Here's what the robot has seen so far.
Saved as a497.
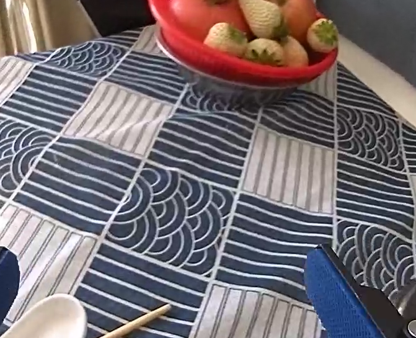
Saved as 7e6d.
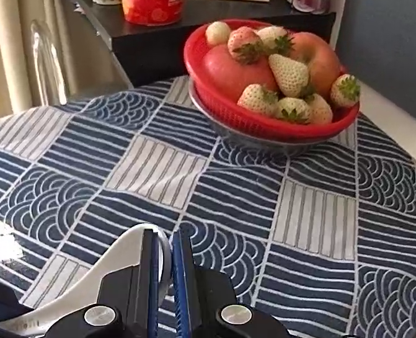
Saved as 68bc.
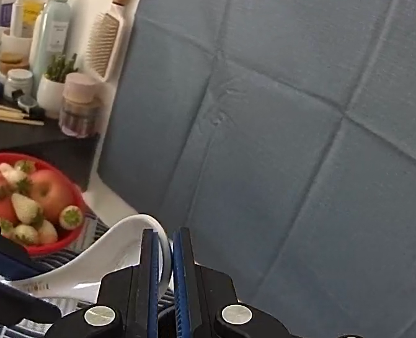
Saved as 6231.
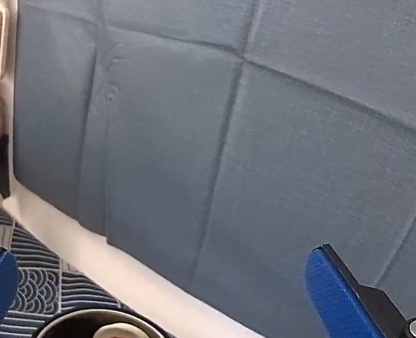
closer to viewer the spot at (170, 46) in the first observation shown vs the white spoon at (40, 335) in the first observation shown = white spoon at (40, 335) in the first observation shown
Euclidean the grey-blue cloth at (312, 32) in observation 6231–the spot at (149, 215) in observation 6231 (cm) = 29.7
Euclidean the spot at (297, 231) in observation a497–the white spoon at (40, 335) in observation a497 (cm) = 17.7
